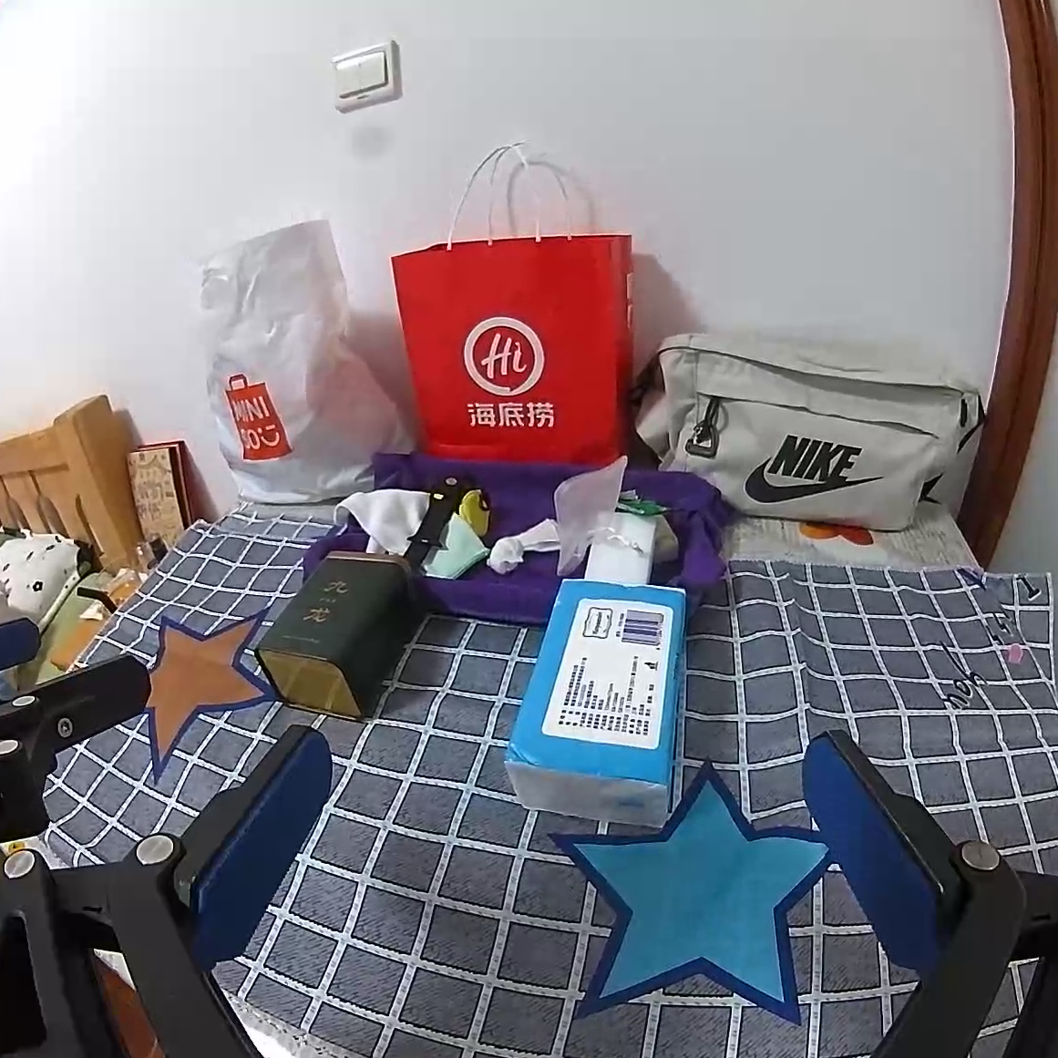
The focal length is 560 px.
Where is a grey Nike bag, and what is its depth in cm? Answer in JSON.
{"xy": [796, 429], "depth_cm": 50.3}
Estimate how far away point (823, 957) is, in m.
0.221
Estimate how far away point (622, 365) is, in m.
0.553
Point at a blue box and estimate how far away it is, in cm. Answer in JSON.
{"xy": [594, 738], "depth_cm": 29.3}
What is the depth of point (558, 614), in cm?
37.3
